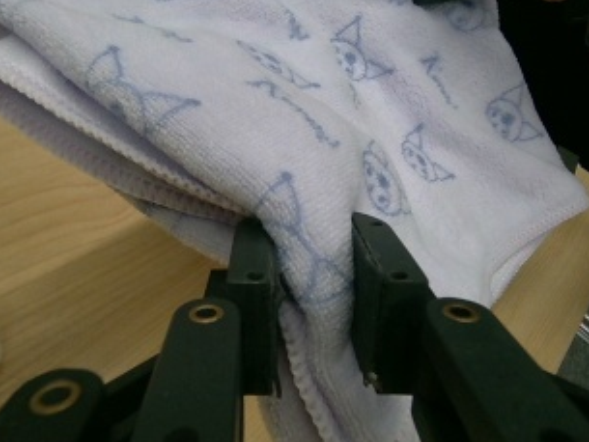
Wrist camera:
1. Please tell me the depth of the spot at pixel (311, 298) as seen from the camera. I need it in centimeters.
9
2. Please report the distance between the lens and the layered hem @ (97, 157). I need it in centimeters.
10
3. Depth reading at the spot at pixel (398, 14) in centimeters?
17
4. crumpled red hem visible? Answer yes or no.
no
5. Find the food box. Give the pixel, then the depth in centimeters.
not in frame
